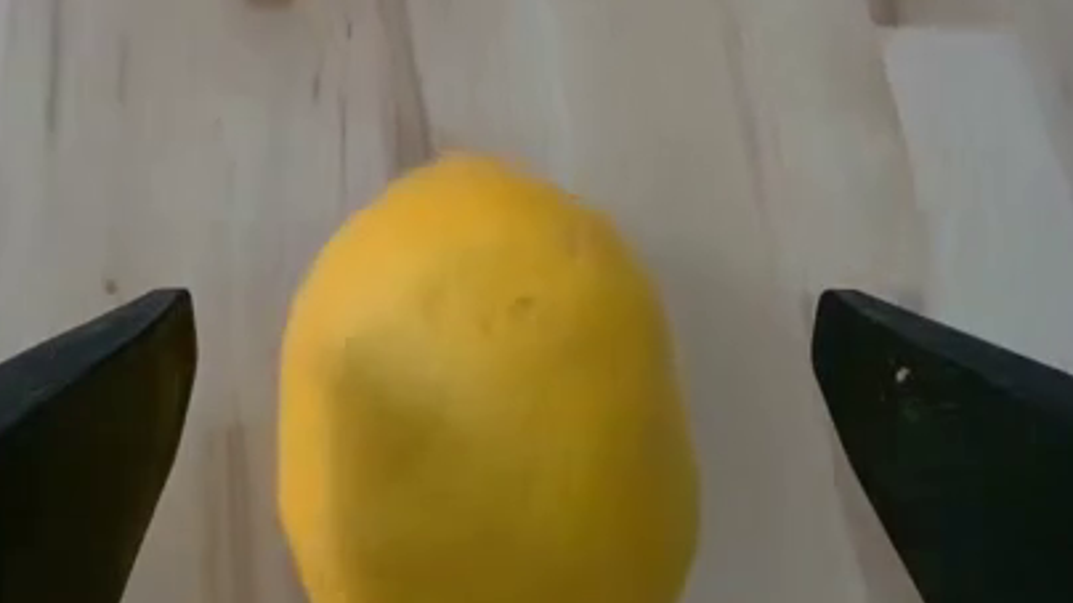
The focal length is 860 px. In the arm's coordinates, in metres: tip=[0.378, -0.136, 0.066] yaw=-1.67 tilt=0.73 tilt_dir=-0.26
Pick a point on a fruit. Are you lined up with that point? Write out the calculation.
Fruit: pixel (484, 402)
Going straight down, the gripper lands at: (498, 351)
Gap right in the image ≈ -0.002 m
Gap up in the image ≈ -0.006 m
Image right, in the arm's axes = (cos(yaw), sin(yaw)) = (cos(-1.67), sin(-1.67)) = (-0.099, -0.995)
Image up, in the arm's axes = (-sin(yaw), cos(yaw)) = (0.995, -0.099)
Move = gap right × image right + gap up × image up = -0.002 × (-0.099, -0.995) + (-0.006) × (0.995, -0.099) = (-0.006, 0.003) m
New position = tip + move = (0.378, -0.136) + (-0.006, 0.003) = (0.372, -0.133) m
Distance to move = √((-0.006)² + 0.003²) = 0.007 m
Lined up (within 0.02 m)? 0.007 < 0.02, so yes
